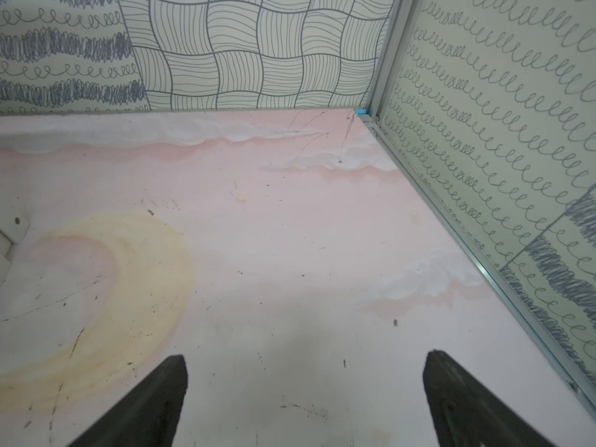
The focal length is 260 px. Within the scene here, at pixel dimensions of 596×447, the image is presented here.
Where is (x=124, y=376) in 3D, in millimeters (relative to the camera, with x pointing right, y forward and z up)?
(-114, 172, -94)

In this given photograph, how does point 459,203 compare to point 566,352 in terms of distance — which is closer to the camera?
point 566,352

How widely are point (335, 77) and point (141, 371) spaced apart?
1.533 ft

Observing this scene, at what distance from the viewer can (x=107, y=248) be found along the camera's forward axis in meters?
0.230

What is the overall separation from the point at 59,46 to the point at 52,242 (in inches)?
10.26

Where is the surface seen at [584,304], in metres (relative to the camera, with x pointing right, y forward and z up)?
(0.277, 0.244, -0.073)

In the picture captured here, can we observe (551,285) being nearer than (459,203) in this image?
Yes

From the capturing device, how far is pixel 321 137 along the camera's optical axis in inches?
15.17

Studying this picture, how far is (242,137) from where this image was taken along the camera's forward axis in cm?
36.1

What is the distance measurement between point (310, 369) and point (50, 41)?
463 millimetres

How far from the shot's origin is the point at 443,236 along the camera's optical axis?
0.932 feet

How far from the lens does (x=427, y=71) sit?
38.9 centimetres

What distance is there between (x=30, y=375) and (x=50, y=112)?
367 millimetres

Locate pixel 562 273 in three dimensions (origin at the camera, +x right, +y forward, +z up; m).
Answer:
(0.269, 0.257, -0.047)

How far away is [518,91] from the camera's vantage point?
27.2 centimetres

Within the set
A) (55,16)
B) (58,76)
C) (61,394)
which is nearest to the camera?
(61,394)

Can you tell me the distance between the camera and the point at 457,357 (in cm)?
20.2

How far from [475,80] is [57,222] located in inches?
18.95

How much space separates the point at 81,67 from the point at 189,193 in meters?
0.246

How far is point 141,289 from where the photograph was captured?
211mm

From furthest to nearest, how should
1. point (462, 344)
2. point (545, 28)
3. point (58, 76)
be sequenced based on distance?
1. point (58, 76)
2. point (545, 28)
3. point (462, 344)

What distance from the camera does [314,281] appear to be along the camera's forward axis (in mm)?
232

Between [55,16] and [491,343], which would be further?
[55,16]
